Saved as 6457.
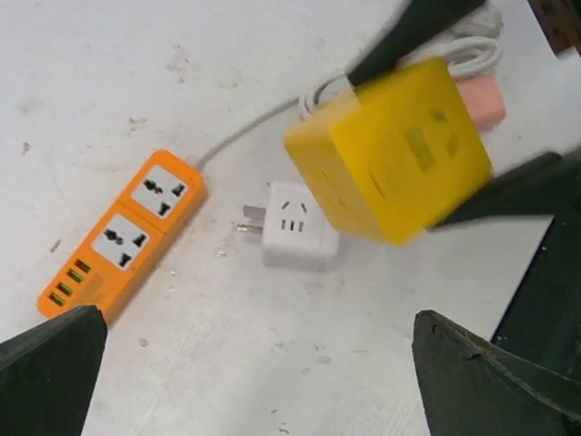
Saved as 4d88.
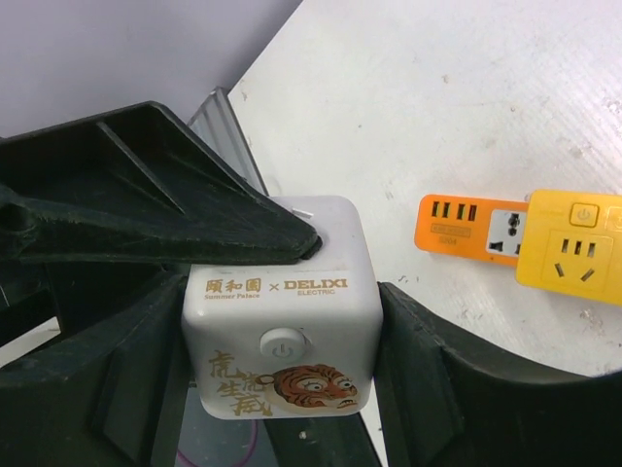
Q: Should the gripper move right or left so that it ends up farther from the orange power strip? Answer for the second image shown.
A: left
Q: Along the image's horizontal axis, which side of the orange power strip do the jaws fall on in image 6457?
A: right
